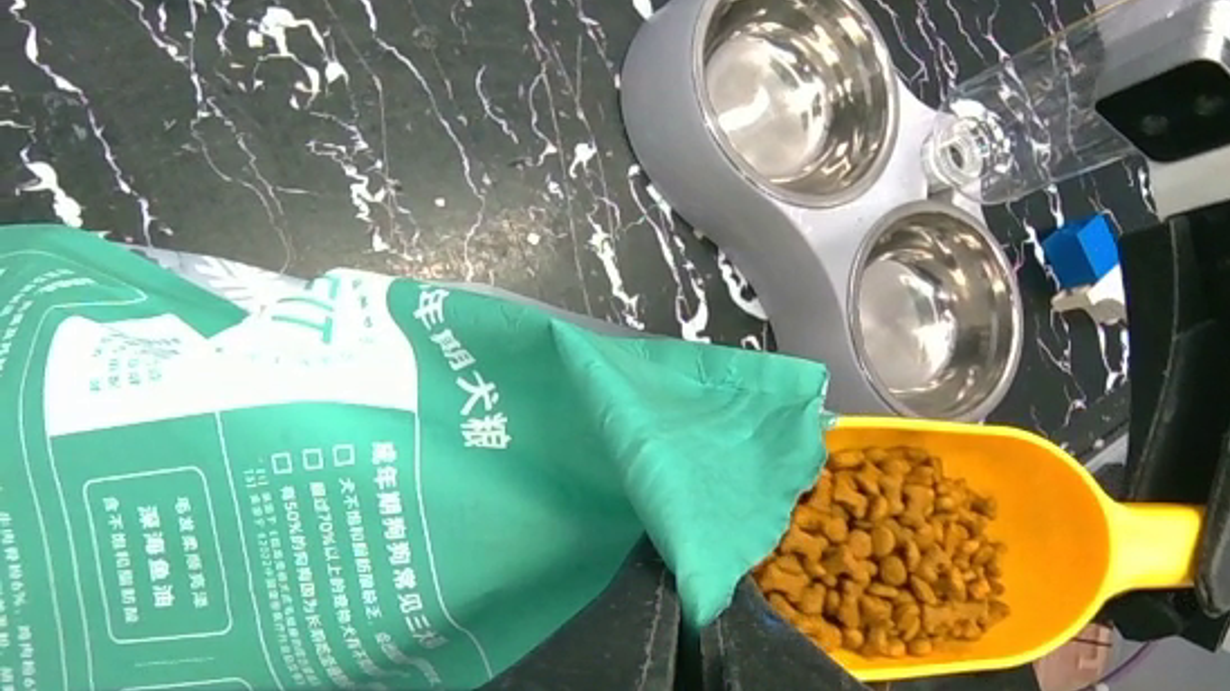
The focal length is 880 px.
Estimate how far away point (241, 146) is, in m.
0.388
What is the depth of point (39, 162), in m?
0.353
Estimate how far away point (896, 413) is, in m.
0.502
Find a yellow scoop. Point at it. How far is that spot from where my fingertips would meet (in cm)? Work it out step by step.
Where the fingertips would meet: at (690, 545), depth ≈ 14.9 cm
Yellow scoop: at (1085, 548), depth ≈ 22.4 cm
Forward = object depth - fingertip depth = 22.4 - 14.9 = 7.5 cm
Right of the fingertips ≈ 10.0 cm
Down from the fingertips ≈ 1.0 cm
Total distance = √(forward² + right² + down²) = √(7.5² + 10.0² + 1.0²) = 12.5 cm
